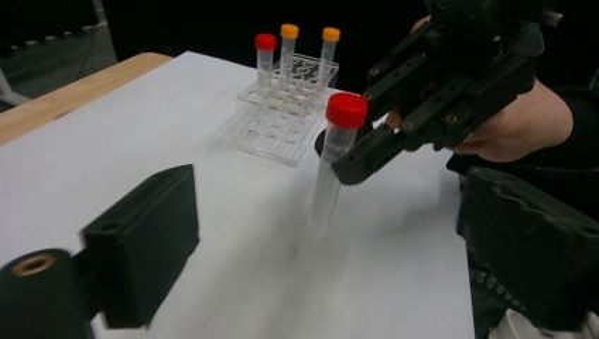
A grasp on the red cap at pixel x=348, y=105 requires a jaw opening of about 2.0 centimetres.
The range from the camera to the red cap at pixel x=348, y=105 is 15.9 centimetres.
